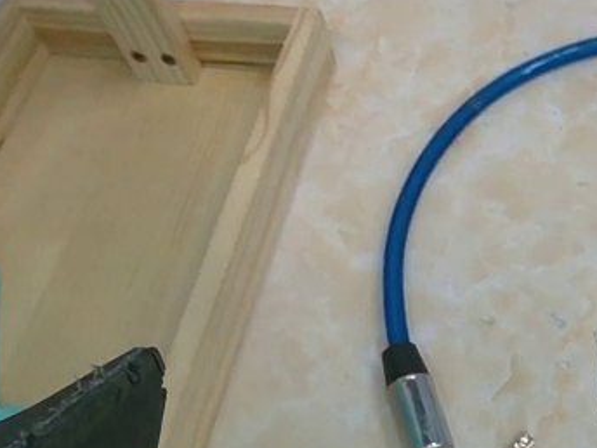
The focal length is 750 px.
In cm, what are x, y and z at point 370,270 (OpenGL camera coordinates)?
(4.3, -2.7, -43.7)

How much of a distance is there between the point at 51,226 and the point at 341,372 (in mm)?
221

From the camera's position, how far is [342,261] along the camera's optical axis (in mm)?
445

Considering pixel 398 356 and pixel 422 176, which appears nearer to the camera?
pixel 398 356

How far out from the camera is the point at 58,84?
1.885 feet

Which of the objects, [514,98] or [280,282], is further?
[514,98]

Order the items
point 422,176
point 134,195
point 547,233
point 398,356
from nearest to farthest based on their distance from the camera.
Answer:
point 398,356
point 547,233
point 422,176
point 134,195

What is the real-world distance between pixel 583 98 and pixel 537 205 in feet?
0.284

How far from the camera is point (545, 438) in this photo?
36.2cm

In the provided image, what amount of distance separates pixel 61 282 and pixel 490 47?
0.318 metres

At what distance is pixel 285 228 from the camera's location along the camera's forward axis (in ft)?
1.533

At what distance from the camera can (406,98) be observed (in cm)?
49.9

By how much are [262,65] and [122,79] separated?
0.349 ft

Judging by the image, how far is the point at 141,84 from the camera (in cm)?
55.5

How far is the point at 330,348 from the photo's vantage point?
0.417 meters

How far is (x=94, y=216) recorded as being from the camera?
0.501 metres

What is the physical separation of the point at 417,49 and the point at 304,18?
0.282ft

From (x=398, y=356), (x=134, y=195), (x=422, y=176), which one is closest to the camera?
(x=398, y=356)

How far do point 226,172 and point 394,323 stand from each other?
0.524 feet

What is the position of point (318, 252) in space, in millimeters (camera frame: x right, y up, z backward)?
(13, -18, -452)

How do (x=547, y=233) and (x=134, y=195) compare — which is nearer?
(x=547, y=233)

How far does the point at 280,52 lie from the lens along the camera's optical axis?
51.3cm

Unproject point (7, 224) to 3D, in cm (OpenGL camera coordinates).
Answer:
(-18.8, -0.2, -51.4)
